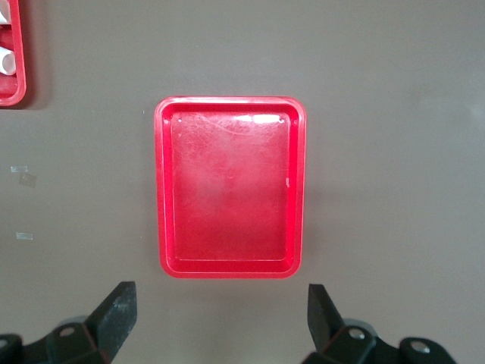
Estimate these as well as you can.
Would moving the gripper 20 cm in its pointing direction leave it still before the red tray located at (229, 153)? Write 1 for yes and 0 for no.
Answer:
1
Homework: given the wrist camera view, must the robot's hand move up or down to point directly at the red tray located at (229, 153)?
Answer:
Camera frame says up.
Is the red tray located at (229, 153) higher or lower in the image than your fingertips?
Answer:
In the image, the red tray located at (229, 153) appears higher than the fingertips.
